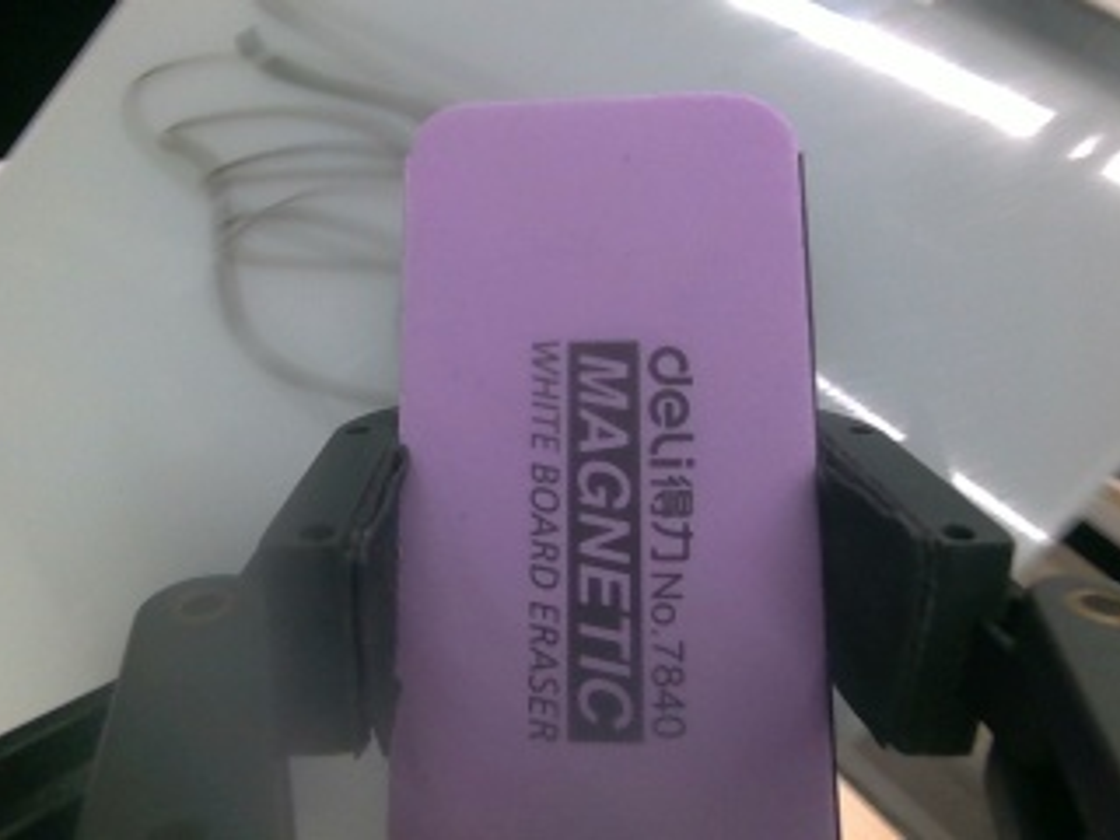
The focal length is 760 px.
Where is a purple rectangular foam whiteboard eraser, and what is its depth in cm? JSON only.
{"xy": [617, 694], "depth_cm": 8.4}
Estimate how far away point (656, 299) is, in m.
0.09
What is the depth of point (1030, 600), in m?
0.07
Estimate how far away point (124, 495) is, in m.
0.16
